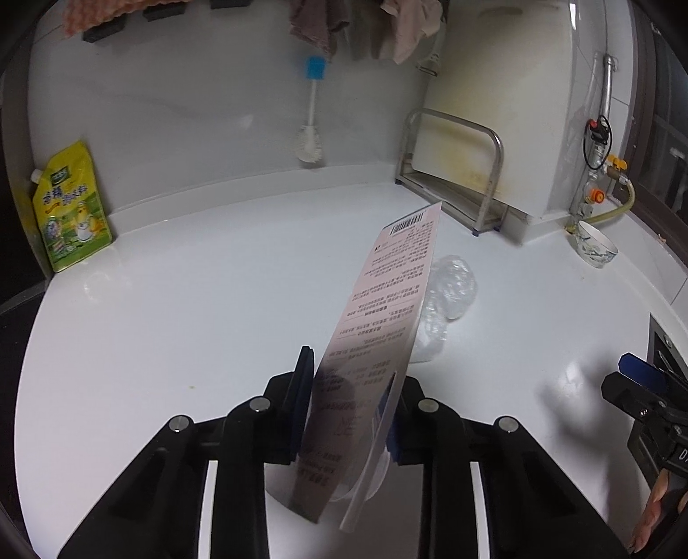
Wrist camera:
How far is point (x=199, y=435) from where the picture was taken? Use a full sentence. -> Point (x=199, y=435) appears at a camera distance of 0.06 m.
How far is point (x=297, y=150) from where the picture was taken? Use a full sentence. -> Point (x=297, y=150) appears at a camera distance of 0.40 m.
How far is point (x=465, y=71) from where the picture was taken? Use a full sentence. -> Point (x=465, y=71) appears at a camera distance of 0.32 m.
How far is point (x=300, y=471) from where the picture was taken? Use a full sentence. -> Point (x=300, y=471) appears at a camera distance of 0.08 m.
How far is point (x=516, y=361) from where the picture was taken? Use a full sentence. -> Point (x=516, y=361) appears at a camera distance of 0.21 m.
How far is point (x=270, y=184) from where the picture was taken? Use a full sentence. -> Point (x=270, y=184) appears at a camera distance of 0.42 m.
